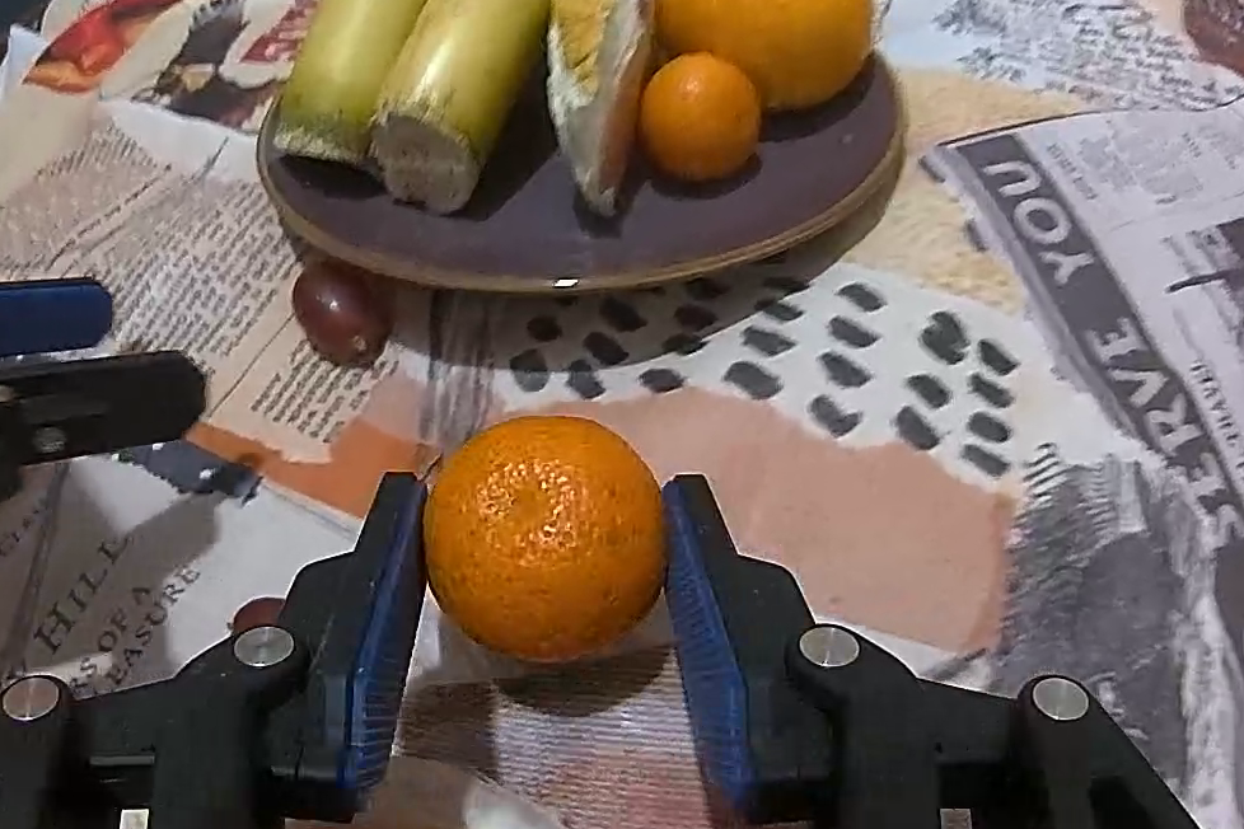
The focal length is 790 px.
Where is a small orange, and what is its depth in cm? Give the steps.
Location: (542, 513)
Opposite edges: (544, 416), (544, 660)
Apparent size = 660 − 416 = 244 px
Actual size ≈ 3.6 cm
Depth = focal length × actual size / apparent size = 790 × 3.6 / 244 = 11.7 cm
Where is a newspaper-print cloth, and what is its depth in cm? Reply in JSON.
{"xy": [1135, 404], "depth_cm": 14.2}
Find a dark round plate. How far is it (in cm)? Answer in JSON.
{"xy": [528, 232], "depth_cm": 20.3}
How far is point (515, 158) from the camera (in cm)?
22.1
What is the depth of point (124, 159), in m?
0.259
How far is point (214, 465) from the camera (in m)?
0.173
